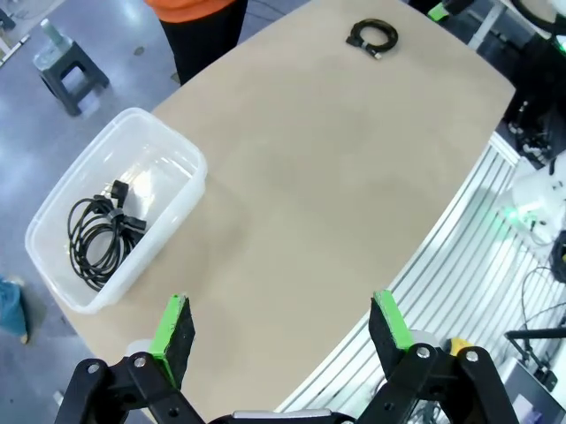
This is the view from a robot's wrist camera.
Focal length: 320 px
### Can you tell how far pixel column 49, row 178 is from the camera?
61.3 in

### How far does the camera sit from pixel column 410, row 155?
24.5 in

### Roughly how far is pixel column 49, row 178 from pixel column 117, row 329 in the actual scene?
61.7 in

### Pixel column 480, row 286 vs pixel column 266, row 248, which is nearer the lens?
pixel column 266, row 248

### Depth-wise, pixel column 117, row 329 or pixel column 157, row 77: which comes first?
pixel column 117, row 329

